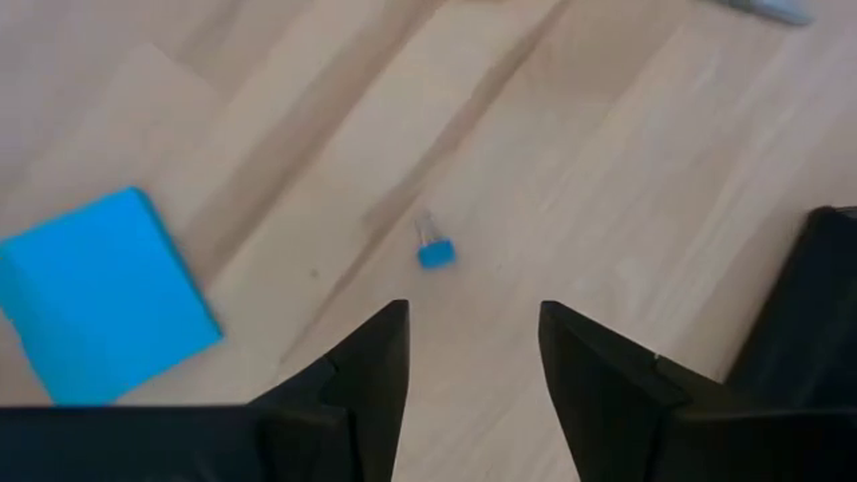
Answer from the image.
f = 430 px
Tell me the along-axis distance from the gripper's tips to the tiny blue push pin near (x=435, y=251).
0.089 meters
